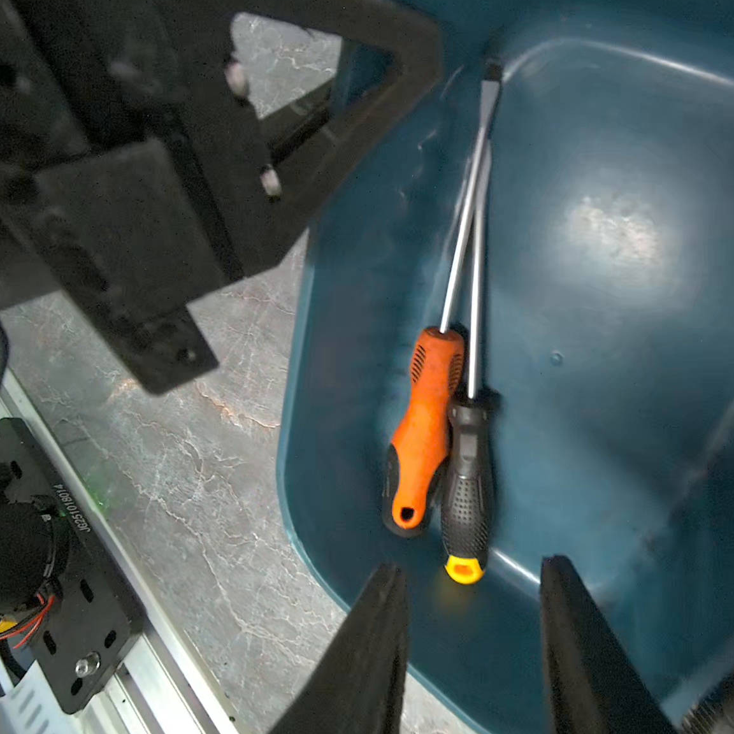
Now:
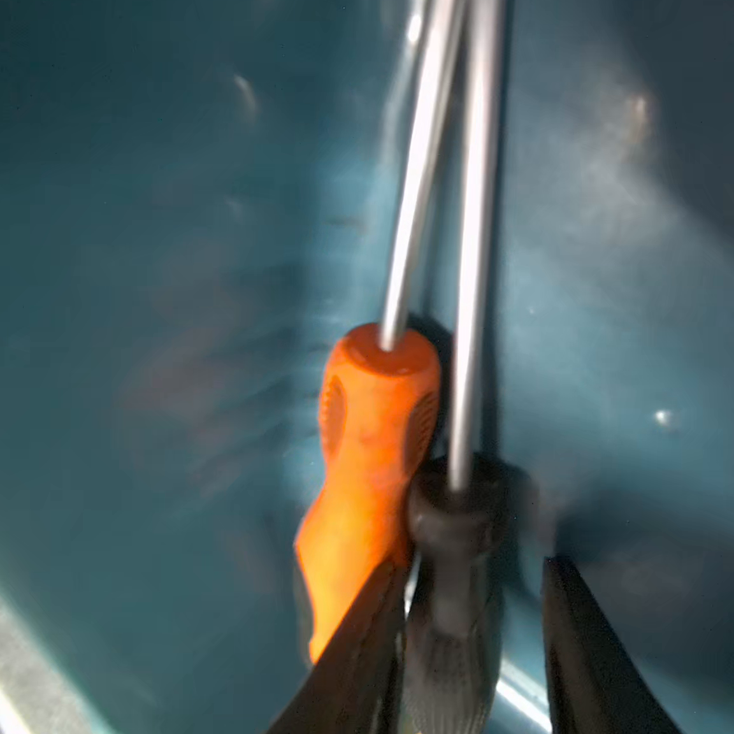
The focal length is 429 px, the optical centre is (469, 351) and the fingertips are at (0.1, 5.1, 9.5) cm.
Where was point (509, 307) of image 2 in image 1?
[491, 317]
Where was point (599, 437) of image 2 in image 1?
[526, 374]
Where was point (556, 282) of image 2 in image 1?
[503, 307]
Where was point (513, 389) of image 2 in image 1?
[495, 355]
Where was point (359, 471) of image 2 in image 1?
[428, 385]
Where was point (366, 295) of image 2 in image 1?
[430, 316]
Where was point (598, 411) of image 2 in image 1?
[524, 362]
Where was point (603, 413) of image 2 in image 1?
[526, 362]
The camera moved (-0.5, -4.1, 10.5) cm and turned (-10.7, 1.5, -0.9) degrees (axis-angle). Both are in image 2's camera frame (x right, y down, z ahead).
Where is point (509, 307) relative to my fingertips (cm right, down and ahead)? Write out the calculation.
In image 1: (491, 317)
Lens distortion: small
Without the rotation = (491, 317) rotated by (10.7, -1.5, 0.9) degrees = (481, 235)
Shift in y = 235 - 307 = -72 px
Pixels from centre = 235 - 351 = -116 px
Depth = (focal length * move down - pixels from centre * move ahead) / shift = (429 * (-4.1) - (-116) * 10.5) / (-72) = (-1758.9 - (-1218)) / (-72) = -540.9 / (-72) = 7.5 cm
Right of the camera = (x - centre x) * depth / focal length = (509 - 469) * 7.5 / 429 = 0.7 cm
Down from the camera = (y - centre y) * depth / focal length = (307 - 351) * 7.5 / 429 = -0.8 cm
From the fingertips = (right, down, depth) - fingertips = (0.7, -0.8, 7.5) - (0.1, 5.1, 9.5) = (0.6, -5.9, -2.0) cm
If I closed now, would that point be between the fingertips? no
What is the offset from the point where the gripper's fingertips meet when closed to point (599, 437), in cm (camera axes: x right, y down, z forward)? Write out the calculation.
In image 1: (526, 374)
Lens distortion: small
Without the rotation = (526, 374) rotated by (10.7, -1.5, 0.9) degrees = (515, 294)
Shift in y = 294 - 437 = -143 px
Pixels from centre = 294 - 351 = -57 px
Depth = (focal length * move down - pixels from centre * move ahead) / shift = (429 * (-4.1) - (-57) * 10.5) / (-143) = (-1758.9 - (-598.5)) / (-143) = -1160.4 / (-143) = 8.1 cm
Right of the camera = (x - centre x) * depth / focal length = (599 - 469) * 8.1 / 429 = 2.5 cm
Down from the camera = (y - centre y) * depth / focal length = (437 - 351) * 8.1 / 429 = 1.6 cm
From the fingertips = (right, down, depth) - fingertips = (2.5, 1.6, 8.1) - (0.1, 5.1, 9.5) = (2.4, -3.5, -1.4) cm
If I closed now, would that point be between the fingertips? no
